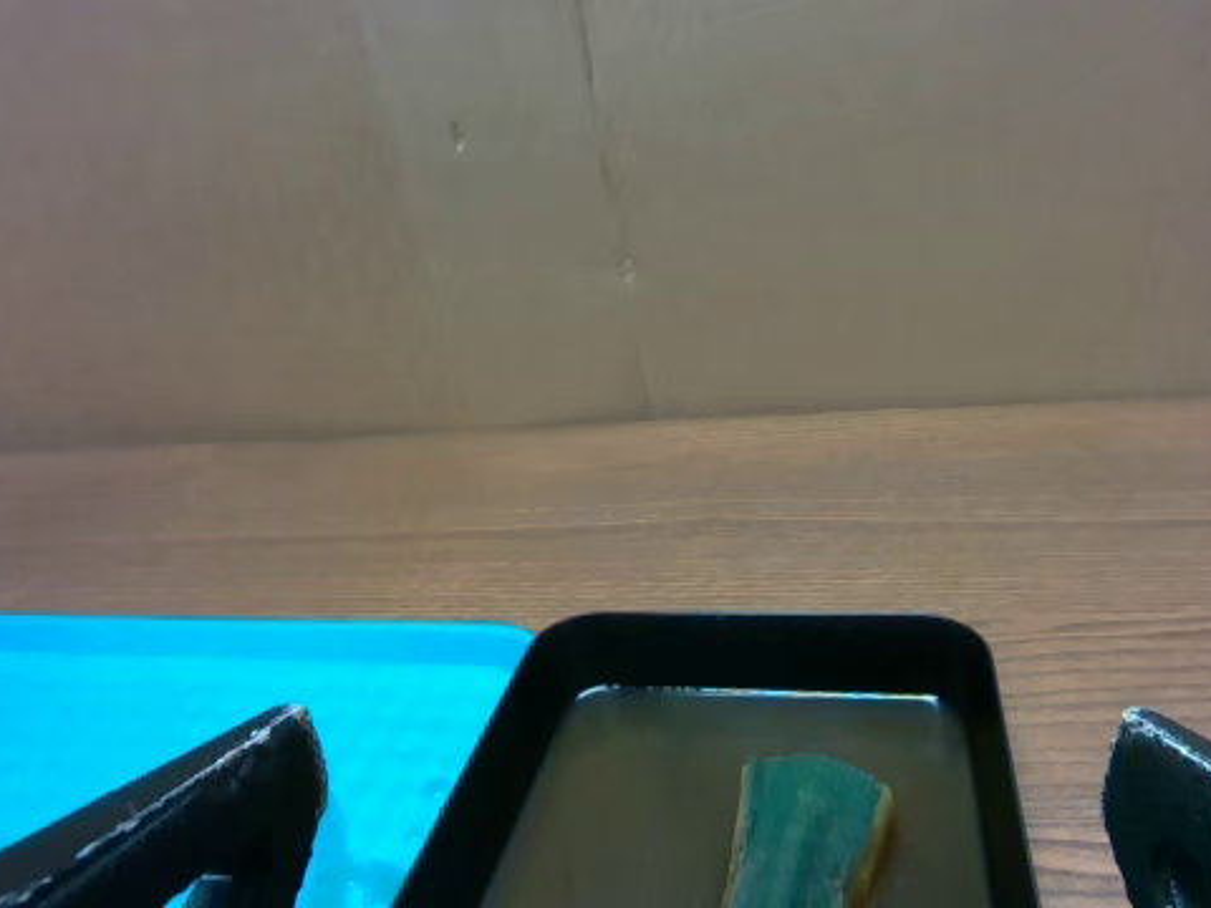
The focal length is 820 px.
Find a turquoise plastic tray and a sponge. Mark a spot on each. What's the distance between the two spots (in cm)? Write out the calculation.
Turquoise plastic tray: at (56, 702), depth ≈ 41.1 cm
Sponge: at (813, 805), depth ≈ 27.0 cm
Gap across the image ≈ 36.6 cm
Depth gap = 41.1 - 27.0 = 14.1 cm
Distance = sqrt(gap across the image^2 + depth gap^2) = sqrt(36.6^2 + 14.1^2) = 39.2 cm
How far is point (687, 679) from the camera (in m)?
0.364
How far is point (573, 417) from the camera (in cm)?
66.5
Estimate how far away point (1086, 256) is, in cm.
55.4
